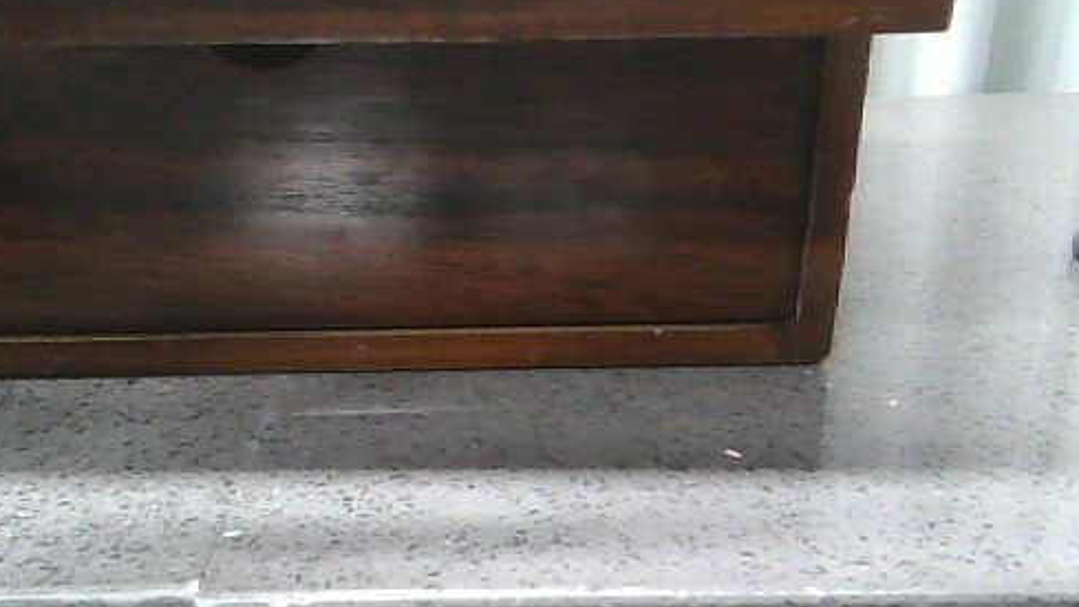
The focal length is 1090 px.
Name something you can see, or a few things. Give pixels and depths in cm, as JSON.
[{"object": "lower wooden drawer", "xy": [581, 182], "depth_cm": 32.5}]
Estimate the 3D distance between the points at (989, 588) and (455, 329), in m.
0.172
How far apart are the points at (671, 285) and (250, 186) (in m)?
0.132
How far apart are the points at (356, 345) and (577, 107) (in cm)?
10.0
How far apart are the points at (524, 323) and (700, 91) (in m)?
0.087
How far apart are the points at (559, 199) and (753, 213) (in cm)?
5.9
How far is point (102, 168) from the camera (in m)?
0.322
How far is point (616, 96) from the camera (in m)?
0.317
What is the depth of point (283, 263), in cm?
33.4
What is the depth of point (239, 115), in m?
0.317
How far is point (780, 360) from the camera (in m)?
0.345
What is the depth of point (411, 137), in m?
0.321
